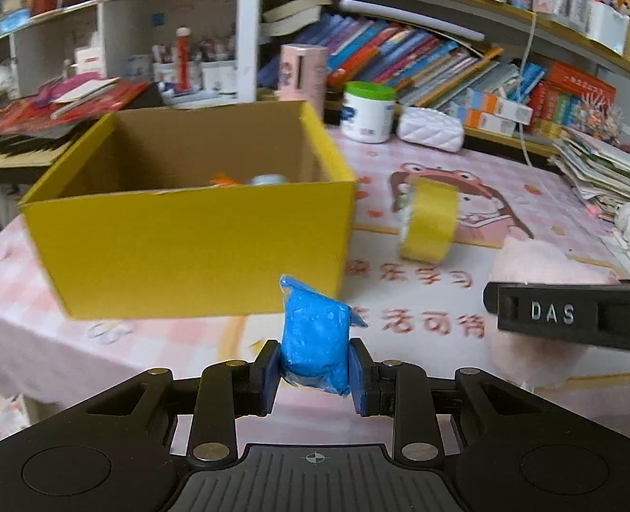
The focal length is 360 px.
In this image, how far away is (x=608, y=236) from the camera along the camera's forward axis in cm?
46.4

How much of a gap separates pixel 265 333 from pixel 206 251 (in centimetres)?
8.2

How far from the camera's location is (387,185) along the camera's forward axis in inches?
19.47

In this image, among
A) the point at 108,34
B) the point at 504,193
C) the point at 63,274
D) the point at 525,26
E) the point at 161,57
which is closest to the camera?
the point at 63,274

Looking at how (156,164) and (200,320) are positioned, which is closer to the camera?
(200,320)

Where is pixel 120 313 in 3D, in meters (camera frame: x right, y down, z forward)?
(-0.161, 0.047, 0.262)

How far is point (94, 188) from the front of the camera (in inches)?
12.30

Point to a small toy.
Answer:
(222, 180)

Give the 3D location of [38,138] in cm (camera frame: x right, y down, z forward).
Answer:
(-53.1, -22.9, 50.4)

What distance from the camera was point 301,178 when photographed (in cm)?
43.8

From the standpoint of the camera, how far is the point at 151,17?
81.4 cm

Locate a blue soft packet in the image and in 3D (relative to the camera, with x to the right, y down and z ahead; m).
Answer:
[315, 338], at (0.000, 0.032, 0.137)

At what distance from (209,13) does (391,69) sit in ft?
1.836

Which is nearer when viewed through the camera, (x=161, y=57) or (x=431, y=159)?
(x=431, y=159)

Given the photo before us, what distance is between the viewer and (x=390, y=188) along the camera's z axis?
48.8cm

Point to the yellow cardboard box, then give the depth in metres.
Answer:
(192, 242), 0.231 metres

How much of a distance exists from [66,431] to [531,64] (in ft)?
3.057

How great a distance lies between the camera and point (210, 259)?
24.3cm

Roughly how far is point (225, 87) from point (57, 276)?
0.756 metres

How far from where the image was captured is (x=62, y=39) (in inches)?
32.49
